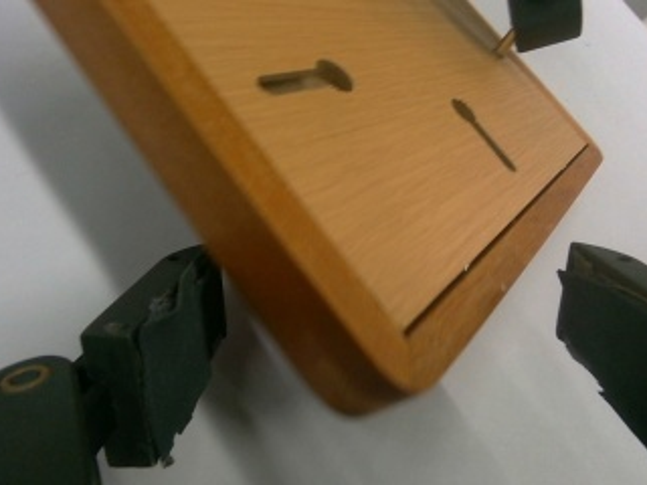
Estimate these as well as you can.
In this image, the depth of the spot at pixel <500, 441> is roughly 4.9 in.
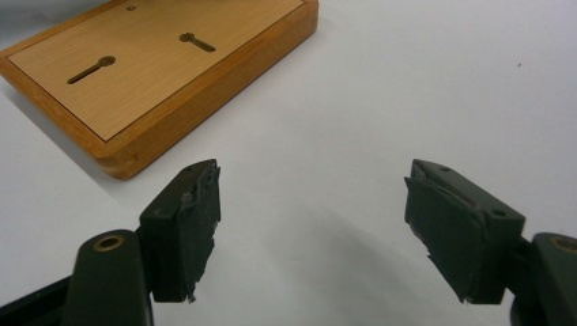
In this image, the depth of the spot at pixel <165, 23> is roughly 7.5 in.
